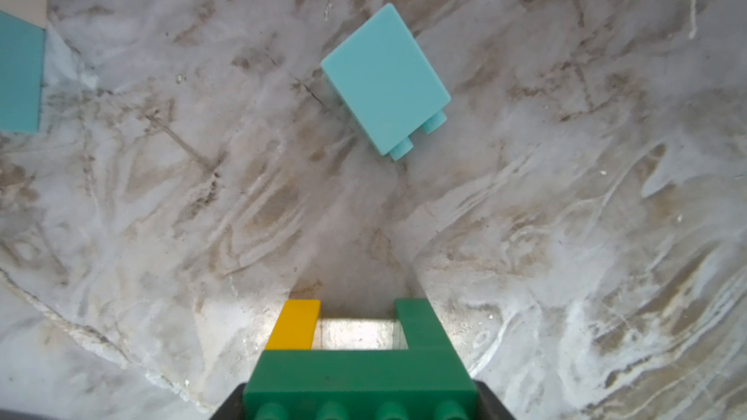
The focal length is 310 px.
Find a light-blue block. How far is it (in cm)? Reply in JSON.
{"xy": [379, 71], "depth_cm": 11.2}
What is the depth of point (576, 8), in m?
0.123
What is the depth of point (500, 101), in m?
0.128
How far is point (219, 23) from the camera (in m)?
0.123
